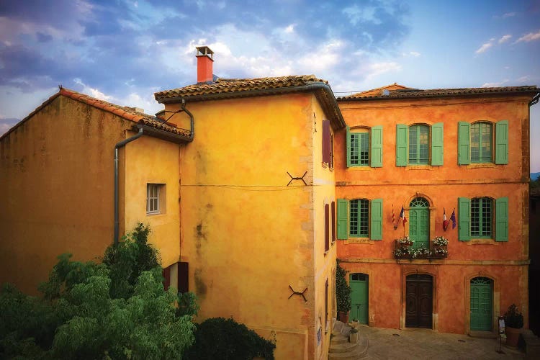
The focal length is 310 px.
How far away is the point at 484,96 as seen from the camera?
45.9ft

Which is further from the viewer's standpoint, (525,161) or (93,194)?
(525,161)

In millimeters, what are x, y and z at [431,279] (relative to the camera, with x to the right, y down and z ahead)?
(7649, 4719, 14547)

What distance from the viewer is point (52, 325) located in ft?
16.5

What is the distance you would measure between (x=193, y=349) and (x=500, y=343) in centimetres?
1269

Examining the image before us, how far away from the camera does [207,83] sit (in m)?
11.8

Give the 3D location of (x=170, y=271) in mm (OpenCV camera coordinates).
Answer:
(-3153, 2902, 9719)

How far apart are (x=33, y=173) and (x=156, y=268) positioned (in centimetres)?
494

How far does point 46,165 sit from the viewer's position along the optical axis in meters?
8.27

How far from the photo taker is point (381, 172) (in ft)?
48.6

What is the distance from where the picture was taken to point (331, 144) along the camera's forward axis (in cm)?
1420

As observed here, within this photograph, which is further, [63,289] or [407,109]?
[407,109]

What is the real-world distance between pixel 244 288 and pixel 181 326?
403 centimetres

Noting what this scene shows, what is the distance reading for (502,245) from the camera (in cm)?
1405

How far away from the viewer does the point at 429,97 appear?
563 inches

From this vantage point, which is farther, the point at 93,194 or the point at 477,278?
the point at 477,278

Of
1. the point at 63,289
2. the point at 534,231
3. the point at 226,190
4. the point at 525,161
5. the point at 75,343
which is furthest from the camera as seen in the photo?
the point at 534,231

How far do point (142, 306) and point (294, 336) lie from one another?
17.4 feet

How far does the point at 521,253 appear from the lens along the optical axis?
13945 mm

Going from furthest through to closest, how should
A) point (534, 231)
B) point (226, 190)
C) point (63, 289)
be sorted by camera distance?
1. point (534, 231)
2. point (226, 190)
3. point (63, 289)

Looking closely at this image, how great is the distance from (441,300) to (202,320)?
11178mm

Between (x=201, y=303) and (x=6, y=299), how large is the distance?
18.5 ft

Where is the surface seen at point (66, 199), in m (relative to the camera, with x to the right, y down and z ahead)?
(-5.33, 0.52, 8.05)
